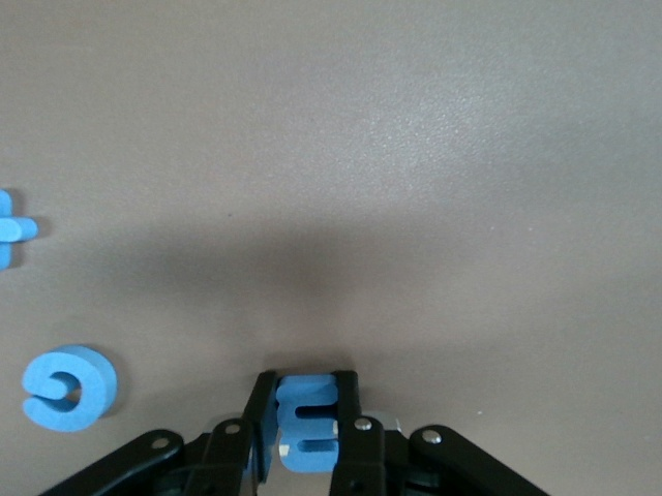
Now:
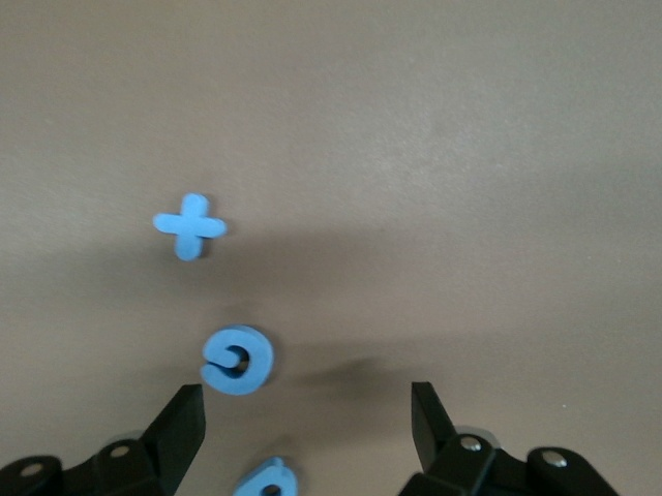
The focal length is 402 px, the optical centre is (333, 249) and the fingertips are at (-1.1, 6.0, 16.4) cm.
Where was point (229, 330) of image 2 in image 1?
[51, 353]
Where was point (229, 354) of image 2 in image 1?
[54, 383]
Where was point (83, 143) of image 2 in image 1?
out of view
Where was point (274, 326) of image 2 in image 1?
[115, 343]
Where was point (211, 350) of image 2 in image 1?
[31, 380]
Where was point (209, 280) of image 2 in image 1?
[27, 293]
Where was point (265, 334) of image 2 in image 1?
[104, 353]
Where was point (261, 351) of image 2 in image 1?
[93, 377]
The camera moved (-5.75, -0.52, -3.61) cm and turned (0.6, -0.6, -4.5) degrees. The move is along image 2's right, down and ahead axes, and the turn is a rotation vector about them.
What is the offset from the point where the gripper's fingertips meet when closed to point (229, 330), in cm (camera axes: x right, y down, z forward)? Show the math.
In image 1: (51, 353)
Lens distortion: small
Without the rotation = (51, 353) rotated by (-0.6, 0.6, 4.5) degrees = (49, 335)
Shift in x = 49 − 229 = -180 px
Pixels from centre = 49 − 333 = -284 px
Depth = (focal length × move right − pixels from centre × move ahead) / shift = (402 × (-5.75) − (-284) × (-3.61)) / (-180) = (-2311.5 − 1025.24) / (-180) = -3336.74 / (-180) = 18.5 cm
Right of the camera = (x − centre x) × depth / focal length = (229 − 333) × 18.5 / 402 = -4.8 cm
Down from the camera = (y − centre y) × depth / focal length = (330 − 249) × 18.5 / 402 = 3.7 cm
From the fingertips = (right, down, depth) − fingertips = (-4.8, 3.7, 18.5) − (-1.1, 6.0, 16.4) = (-3.7, -2.3, 2.1) cm
Between the fingers? no
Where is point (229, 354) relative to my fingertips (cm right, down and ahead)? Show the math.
In image 1: (54, 383)
Lens distortion: small
Without the rotation = (54, 383) rotated by (-0.6, 0.6, 4.5) degrees = (50, 365)
Shift in x = 50 − 229 = -179 px
Pixels from centre = 50 − 333 = -283 px
Depth = (focal length × move right − pixels from centre × move ahead) / shift = (402 × (-5.75) − (-283) × (-3.61)) / (-179) = (-2311.5 − 1021.63) / (-179) = -3333.13 / (-179) = 18.6 cm
Right of the camera = (x − centre x) × depth / focal length = (229 − 333) × 18.6 / 402 = -4.8 cm
Down from the camera = (y − centre y) × depth / focal length = (354 − 249) × 18.6 / 402 = 4.9 cm
From the fingertips = (right, down, depth) − fingertips = (-4.8, 4.9, 18.6) − (-1.1, 6.0, 16.4) = (-3.7, -1.1, 2.2) cm
Between the fingers? no
